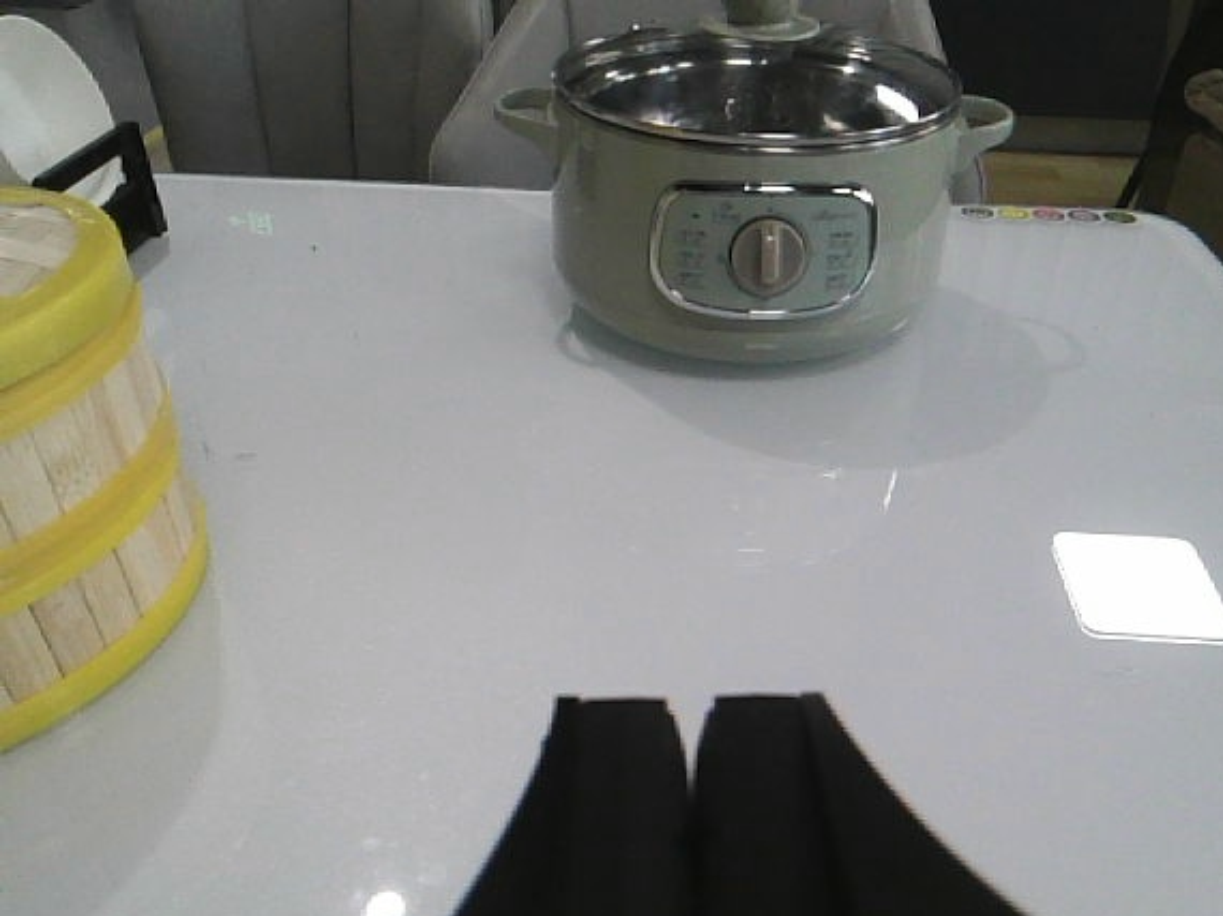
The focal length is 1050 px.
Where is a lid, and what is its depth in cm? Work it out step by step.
Location: (842, 86)
Opposite edges: (558, 89), (960, 89)
Apparent span = 960 - 558 = 402 px
Real span ≈ 23.2 cm
Distance = focal length · real span / apparent span = 1050 · 23.2 / 402 = 60.6 cm
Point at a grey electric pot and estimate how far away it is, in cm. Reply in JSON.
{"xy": [752, 187], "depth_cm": 54.1}
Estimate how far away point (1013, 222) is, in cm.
83.8
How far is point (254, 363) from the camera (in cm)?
62.3
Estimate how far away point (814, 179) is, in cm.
54.4
